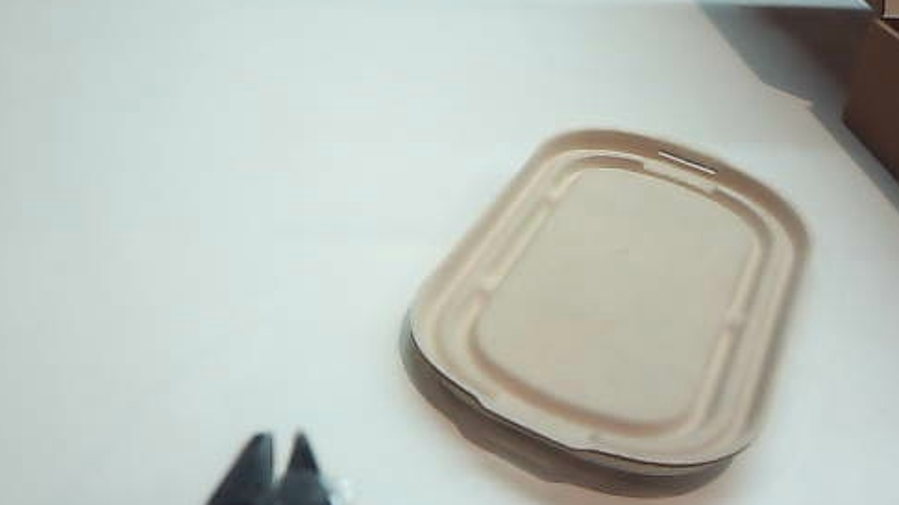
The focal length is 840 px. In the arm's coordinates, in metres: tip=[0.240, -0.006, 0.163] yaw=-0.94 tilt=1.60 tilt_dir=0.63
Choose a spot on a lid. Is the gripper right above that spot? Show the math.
Lid: pixel (611, 311)
Where the gripper would land: below the picture
Error right in the picture: about 0.105 m
Error up in the picture: about 0.192 m
Picture right, in the arm's axes = (cos(yaw), sin(yaw)) = (cos(-0.94), sin(-0.94)) = (0.590, -0.808)
Picture up, in the arm's axes = (-sin(yaw), cos(yaw)) = (0.808, 0.590)
Move = error right * picture right + error up * picture up = 0.105 * (0.590, -0.808) + 0.192 * (0.808, 0.590) = (0.217, 0.028) m
Goal = tip + move = (0.240, -0.006) + (0.217, 0.028) = (0.457, 0.022) m
Distance to move = sqrt(0.217^2 + 0.028^2) = 0.219 m
Lined up (within 0.02 m)? 0.219 >= 0.02, so no
